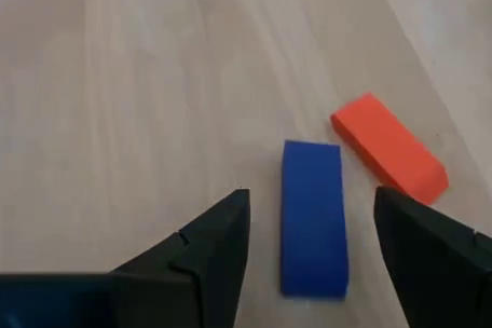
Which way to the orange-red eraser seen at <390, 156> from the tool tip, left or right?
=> right
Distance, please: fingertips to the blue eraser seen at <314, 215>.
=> 0.005 m
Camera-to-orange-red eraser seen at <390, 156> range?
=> 0.125 m
